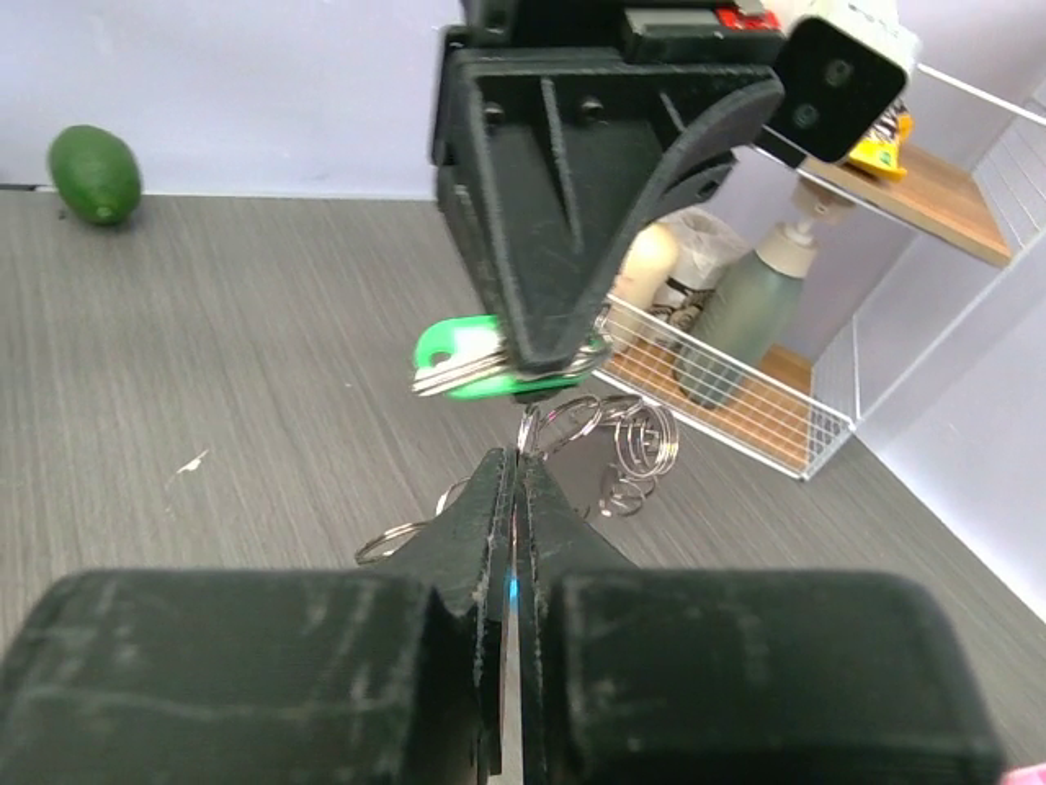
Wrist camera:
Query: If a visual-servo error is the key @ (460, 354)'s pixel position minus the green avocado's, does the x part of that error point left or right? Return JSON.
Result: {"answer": "right"}
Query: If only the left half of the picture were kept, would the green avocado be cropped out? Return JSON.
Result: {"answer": "no"}
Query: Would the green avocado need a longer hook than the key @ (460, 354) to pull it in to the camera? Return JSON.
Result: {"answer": "yes"}
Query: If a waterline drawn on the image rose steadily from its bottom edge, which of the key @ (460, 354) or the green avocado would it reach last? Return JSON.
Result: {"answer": "the green avocado"}
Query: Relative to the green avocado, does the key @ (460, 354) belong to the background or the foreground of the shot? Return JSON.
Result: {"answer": "the foreground"}
